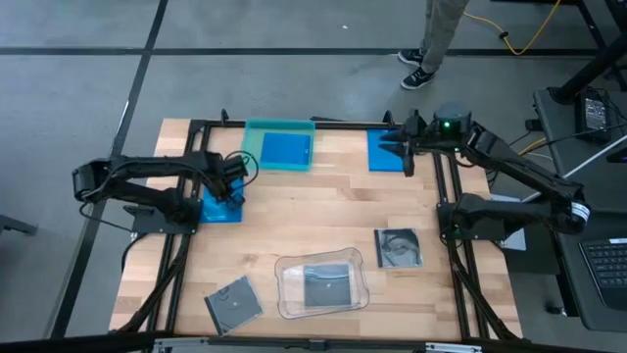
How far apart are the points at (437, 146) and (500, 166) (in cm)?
14.2
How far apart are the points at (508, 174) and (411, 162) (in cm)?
21.4
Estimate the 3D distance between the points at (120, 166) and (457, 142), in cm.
77.1
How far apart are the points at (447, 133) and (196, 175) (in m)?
0.619
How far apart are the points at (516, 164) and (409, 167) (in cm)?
22.6
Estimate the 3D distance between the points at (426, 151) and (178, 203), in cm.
70.3
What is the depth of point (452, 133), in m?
0.714
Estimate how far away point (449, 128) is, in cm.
70.5
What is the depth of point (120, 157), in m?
0.701
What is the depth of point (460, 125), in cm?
69.6
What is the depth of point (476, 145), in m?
0.700
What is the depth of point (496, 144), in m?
0.701
